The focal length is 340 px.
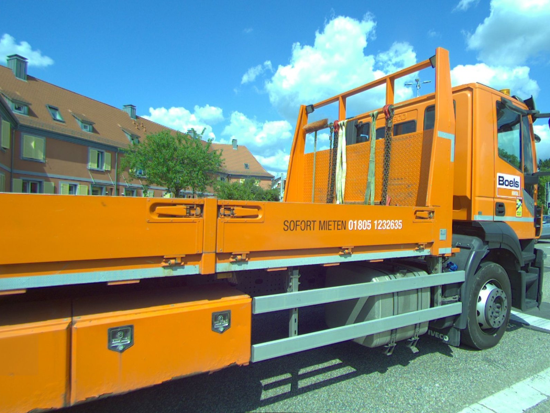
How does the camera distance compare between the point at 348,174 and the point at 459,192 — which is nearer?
the point at 459,192

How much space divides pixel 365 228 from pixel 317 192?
7.79ft

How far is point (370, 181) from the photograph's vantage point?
13.3ft

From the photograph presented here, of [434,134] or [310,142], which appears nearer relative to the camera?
[434,134]

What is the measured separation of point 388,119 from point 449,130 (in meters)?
0.67

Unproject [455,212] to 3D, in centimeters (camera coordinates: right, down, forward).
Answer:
(205, 6, 384)

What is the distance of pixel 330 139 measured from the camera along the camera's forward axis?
4580mm

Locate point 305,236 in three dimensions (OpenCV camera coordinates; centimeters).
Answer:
(21, 20, 231)

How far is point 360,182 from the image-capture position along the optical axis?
422 centimetres

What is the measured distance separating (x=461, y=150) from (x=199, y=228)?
3.15m

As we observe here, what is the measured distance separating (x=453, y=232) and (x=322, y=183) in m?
1.80

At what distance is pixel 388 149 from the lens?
12.6 feet

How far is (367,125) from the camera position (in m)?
4.07

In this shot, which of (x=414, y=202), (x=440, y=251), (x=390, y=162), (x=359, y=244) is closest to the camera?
(x=359, y=244)

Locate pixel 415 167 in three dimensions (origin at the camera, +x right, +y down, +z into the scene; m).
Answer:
(1.46, -0.39, 3.52)

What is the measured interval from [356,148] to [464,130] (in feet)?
3.92

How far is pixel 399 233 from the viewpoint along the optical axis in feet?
9.23

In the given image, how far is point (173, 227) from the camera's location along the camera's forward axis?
1.84m

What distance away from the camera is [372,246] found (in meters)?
2.67

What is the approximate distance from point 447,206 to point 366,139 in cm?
118

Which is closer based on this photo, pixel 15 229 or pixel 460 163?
pixel 15 229

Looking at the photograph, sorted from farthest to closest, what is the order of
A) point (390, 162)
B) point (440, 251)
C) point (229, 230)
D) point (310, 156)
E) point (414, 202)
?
1. point (310, 156)
2. point (390, 162)
3. point (414, 202)
4. point (440, 251)
5. point (229, 230)

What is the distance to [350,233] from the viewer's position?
2521 millimetres
